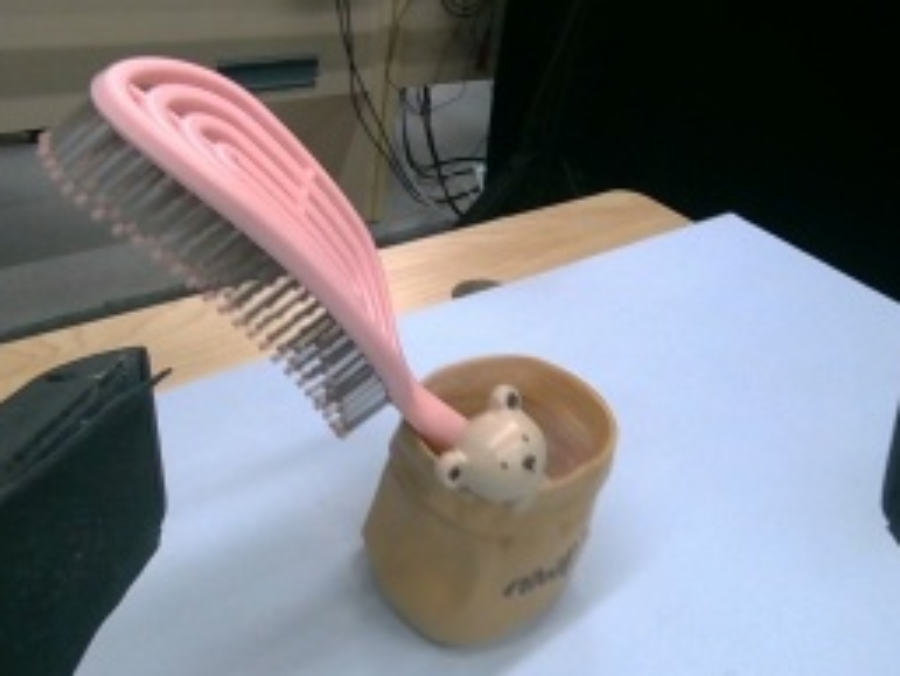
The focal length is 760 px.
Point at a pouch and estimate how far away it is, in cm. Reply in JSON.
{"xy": [485, 576], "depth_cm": 24.9}
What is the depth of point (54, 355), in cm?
39.8
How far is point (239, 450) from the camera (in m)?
0.337
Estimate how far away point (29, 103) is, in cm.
125.2
